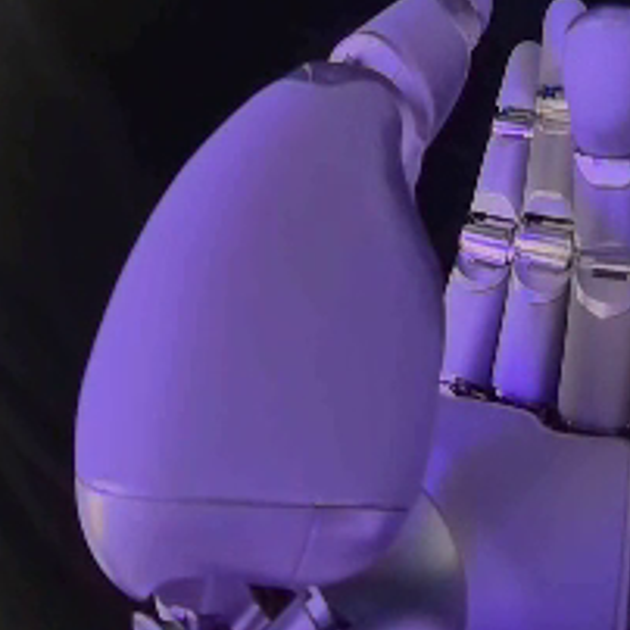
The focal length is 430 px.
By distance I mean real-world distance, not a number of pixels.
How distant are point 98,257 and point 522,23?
2.705ft

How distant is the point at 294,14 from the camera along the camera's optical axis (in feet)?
2.111

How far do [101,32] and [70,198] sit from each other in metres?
0.288

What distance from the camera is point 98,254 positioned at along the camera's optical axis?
765mm

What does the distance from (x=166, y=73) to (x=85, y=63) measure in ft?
0.780

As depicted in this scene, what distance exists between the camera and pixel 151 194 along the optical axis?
0.725 m

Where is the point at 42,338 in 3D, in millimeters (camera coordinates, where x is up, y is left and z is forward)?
(-74, 565, 818)

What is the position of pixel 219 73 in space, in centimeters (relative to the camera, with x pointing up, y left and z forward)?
(32.7, 17.9, 68.6)

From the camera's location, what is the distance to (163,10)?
0.726 metres

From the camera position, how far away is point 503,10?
0.538 metres

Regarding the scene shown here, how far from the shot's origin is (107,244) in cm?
75.8

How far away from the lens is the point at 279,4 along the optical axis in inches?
25.67

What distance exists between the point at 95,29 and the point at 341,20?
571 mm

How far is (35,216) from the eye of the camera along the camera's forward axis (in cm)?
82.0

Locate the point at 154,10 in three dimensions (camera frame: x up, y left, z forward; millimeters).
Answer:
(458, 348, 734)

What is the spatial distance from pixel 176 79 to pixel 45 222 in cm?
38.4

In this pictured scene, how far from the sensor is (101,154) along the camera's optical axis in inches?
30.05
